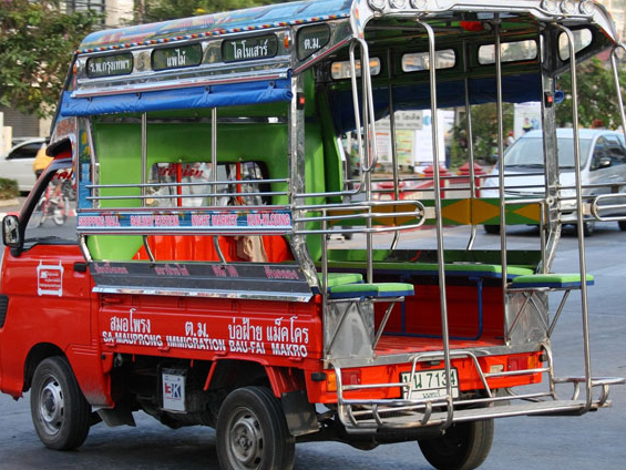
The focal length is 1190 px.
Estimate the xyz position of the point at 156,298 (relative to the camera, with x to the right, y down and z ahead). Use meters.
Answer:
(-0.92, 0.37, 6.98)

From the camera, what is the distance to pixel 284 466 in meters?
6.24

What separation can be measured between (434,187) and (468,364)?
1.22 m

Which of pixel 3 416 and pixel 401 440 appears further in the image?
pixel 3 416

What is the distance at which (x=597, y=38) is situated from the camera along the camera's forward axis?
277 inches

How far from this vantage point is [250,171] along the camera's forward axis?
7.93 m

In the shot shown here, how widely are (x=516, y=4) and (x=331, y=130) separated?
2080mm

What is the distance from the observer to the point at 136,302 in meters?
7.10

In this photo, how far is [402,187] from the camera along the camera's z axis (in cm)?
831

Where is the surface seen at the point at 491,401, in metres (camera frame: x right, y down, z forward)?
(0.98, 0.92, 6.62)

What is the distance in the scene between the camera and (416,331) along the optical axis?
7.65m

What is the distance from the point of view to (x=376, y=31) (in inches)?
286

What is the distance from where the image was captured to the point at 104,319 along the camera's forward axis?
23.9 ft

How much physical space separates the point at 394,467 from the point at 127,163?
252 centimetres

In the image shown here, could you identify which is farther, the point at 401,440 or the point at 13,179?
the point at 13,179

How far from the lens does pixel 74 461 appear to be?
24.4ft

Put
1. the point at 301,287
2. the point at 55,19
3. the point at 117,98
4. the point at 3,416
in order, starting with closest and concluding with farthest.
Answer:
the point at 301,287 → the point at 117,98 → the point at 3,416 → the point at 55,19

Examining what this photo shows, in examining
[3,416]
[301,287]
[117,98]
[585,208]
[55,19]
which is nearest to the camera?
[301,287]

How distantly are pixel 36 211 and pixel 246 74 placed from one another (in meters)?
2.54

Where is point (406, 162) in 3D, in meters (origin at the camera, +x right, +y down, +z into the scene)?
(2.75, -2.15, 35.31)

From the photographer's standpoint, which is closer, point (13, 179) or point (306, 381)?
point (306, 381)

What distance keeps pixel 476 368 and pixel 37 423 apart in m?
3.08

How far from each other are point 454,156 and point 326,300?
1277 inches
